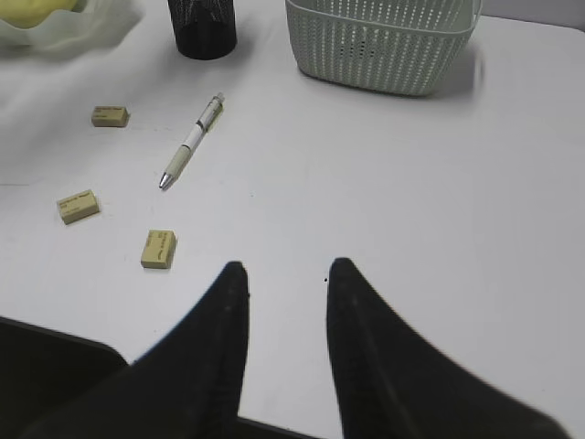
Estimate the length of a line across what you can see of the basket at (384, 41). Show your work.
Actual span ≈ 17.7 cm
Edge pixels: (292, 48), (463, 48)
Span in pixels = 463 - 292 = 171 px
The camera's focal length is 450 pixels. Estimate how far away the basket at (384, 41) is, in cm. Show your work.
Distance from the camera = focal length × actual span / span in pixels = 450 × 17.7 / 171 = 46.6 cm
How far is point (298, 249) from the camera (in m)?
0.378
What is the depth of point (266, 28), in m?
0.579
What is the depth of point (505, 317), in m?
0.345
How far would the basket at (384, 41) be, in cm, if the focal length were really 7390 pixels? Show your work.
Distance from the camera = focal length × actual span / span in pixels = 7390 × 17.7 / 171 = 764.9 cm
